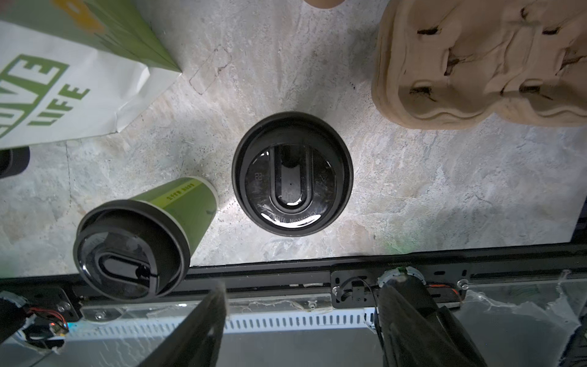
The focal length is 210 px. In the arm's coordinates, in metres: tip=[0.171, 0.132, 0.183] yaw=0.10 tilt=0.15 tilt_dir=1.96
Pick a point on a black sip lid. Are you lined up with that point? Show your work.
Black sip lid: at (292, 164)
Going straight down, the gripper lands at: (302, 229)
Offset right in the picture ≈ -0.007 m
Offset up in the picture ≈ 0.044 m
Picture right, in the arm's axes = (cos(yaw), sin(yaw)) = (cos(0.10), sin(0.10)) = (0.995, 0.100)
Picture up, in the arm's axes = (-sin(yaw), cos(yaw)) = (-0.100, 0.995)
Move = offset right × picture right + offset up × picture up = -0.007 × (0.995, 0.100) + 0.044 × (-0.100, 0.995) = (-0.011, 0.043) m
Goal = tip + move = (0.171, 0.132) + (-0.011, 0.043) = (0.160, 0.175) m
Distance to move = √((-0.011)² + 0.043²) = 0.044 m
Lined up (within 0.02 m)? 0.044 ≥ 0.02, so no
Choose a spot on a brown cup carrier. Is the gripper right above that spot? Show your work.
Brown cup carrier: at (471, 59)
Going straight down, the gripper lands at: (302, 229)
Offset right in the picture ≈ 0.141 m
Offset up in the picture ≈ 0.114 m
Picture right, in the arm's axes = (cos(yaw), sin(yaw)) = (cos(0.10), sin(0.10)) = (0.995, 0.100)
Picture up, in the arm's axes = (-sin(yaw), cos(yaw)) = (-0.100, 0.995)
Move = offset right × picture right + offset up × picture up = 0.141 × (0.995, 0.100) + 0.114 × (-0.100, 0.995) = (0.129, 0.128) m
Goal = tip + move = (0.171, 0.132) + (0.129, 0.128) = (0.300, 0.260) m
Distance to move = √(0.129² + 0.128²) = 0.182 m
Lined up (within 0.02 m)? 0.182 ≥ 0.02, so no
